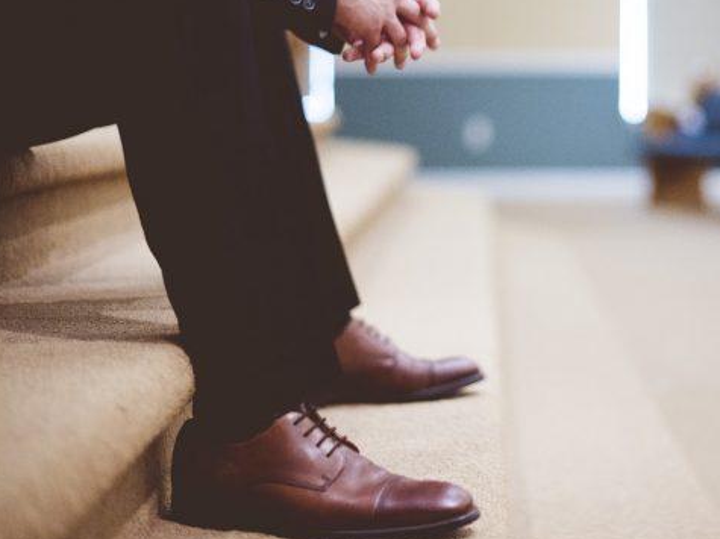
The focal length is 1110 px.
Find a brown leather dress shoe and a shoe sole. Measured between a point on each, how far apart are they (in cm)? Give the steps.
Brown leather dress shoe: pixel (305, 488), depth ≈ 103.9 cm
Shoe sole: pixel (347, 535), depth ≈ 104.2 cm
Difference across the image ≈ 6.0 cm
Depth difference = 104.2 - 103.9 = 0.3 cm
Distance = √(difference across the image² + depth difference²) = √(6.0² + 0.3²) = 6.0 cm
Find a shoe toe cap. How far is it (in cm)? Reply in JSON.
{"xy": [423, 501], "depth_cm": 105.2}
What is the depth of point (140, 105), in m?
1.00
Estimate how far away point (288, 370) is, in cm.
102.3
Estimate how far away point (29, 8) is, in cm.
100.1
